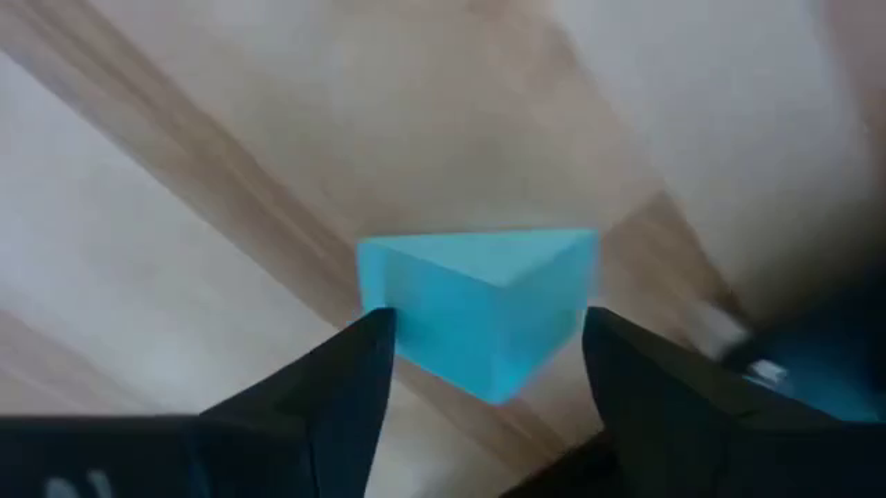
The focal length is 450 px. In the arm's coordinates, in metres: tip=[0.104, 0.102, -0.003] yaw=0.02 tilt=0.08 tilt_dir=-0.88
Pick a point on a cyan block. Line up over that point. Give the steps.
Cyan block: at (487, 291)
Spot straight below the gripper: (491, 327)
Error right in the picture ≈ -0.002 m
Error up in the picture ≈ 0.014 m
Picture right, in the arm's axes = (cos(yaw), sin(yaw)) = (cos(0.02), sin(0.02)) = (1.000, 0.020)
Picture up, in the arm's axes = (-sin(yaw), cos(yaw)) = (-0.020, 1.000)
Move = error right × picture right + error up × picture up = -0.002 × (1.000, 0.020) + 0.014 × (-0.020, 1.000) = (-0.002, 0.014) m
Goal = tip + move = (0.104, 0.102) + (-0.002, 0.014) = (0.102, 0.116) m
Length of the move = √((-0.002)² + 0.014²) = 0.014 m
Lined up before the move (within 0.02 m)? 0.014 < 0.02, so yes
